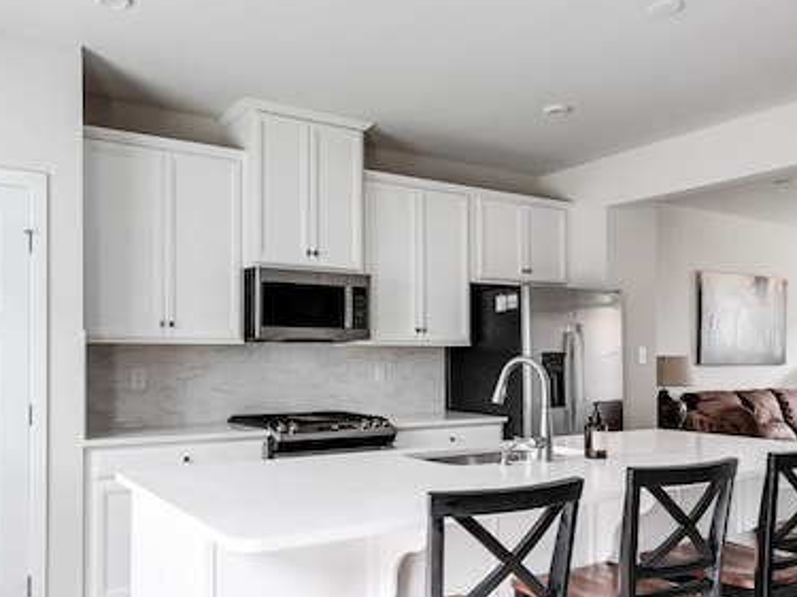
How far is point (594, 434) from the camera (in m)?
2.64
